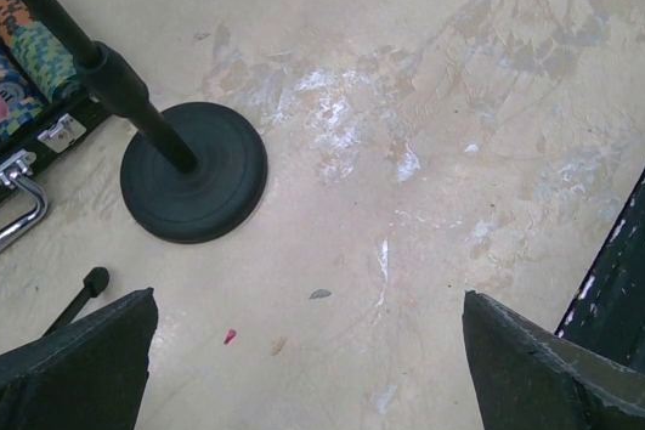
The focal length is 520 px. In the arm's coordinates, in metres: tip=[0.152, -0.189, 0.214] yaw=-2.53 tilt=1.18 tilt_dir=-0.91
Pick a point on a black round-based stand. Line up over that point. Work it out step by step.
Black round-based stand: pixel (187, 204)
Spot straight below the gripper: (362, 354)
Error right in the picture ≈ -0.121 m
Error up in the picture ≈ 0.102 m
Picture right, in the arm's axes = (cos(yaw), sin(yaw)) = (cos(-2.53), sin(-2.53)) = (-0.819, -0.574)
Picture up, in the arm's axes = (-sin(yaw), cos(yaw)) = (0.574, -0.819)
Move = error right × picture right + error up × picture up = -0.121 × (-0.819, -0.574) + 0.102 × (0.574, -0.819) = (0.158, -0.014) m
New position = tip + move = (0.152, -0.189) + (0.158, -0.014) = (0.310, -0.203) m
Length of the move = √(0.158² + (-0.014)²) = 0.159 m
Lined up before moving (within 0.02 m)? 0.159 ≥ 0.02, so no
